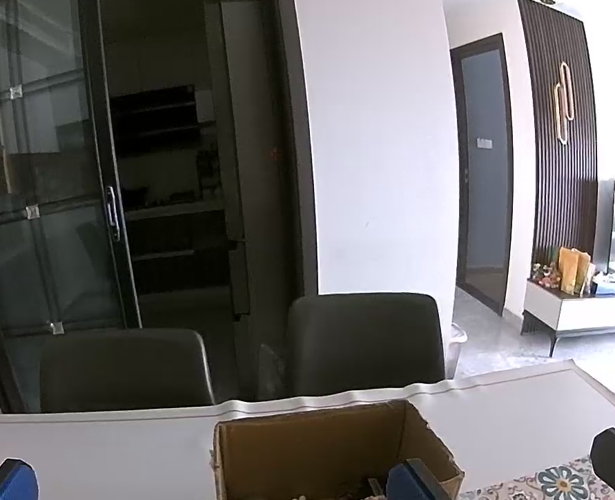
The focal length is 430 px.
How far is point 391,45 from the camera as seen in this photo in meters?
1.50

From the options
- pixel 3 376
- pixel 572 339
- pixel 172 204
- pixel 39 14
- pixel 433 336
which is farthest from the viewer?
pixel 172 204

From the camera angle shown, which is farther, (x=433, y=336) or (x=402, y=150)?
(x=402, y=150)

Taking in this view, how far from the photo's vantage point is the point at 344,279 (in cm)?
165.4

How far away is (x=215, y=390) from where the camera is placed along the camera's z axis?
6.721 feet

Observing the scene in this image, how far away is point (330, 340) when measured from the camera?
37.81 inches

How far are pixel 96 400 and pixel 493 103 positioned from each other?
12.056ft

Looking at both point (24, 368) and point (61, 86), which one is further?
point (24, 368)

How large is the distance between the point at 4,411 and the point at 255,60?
1.99 meters

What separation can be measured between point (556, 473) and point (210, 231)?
313.8 cm

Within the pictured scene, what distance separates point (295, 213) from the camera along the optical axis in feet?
5.39

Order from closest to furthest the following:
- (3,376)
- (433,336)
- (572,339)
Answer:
(433,336), (3,376), (572,339)

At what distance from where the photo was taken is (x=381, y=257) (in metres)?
1.67

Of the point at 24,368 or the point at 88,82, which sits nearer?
the point at 88,82

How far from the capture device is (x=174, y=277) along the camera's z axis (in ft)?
11.09

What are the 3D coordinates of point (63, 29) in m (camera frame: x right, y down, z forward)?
(-0.874, -0.942, 1.326)

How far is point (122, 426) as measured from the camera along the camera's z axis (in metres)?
0.66

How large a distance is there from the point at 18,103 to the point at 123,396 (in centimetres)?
133.6

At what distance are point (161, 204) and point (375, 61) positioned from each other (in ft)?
7.72

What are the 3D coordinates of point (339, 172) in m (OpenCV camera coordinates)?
(0.126, -0.286, 1.561)

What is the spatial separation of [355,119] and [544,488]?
1.32 m

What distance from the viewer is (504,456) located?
585mm

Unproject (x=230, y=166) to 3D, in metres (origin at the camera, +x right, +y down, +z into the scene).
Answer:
(-0.306, -0.350, 1.727)
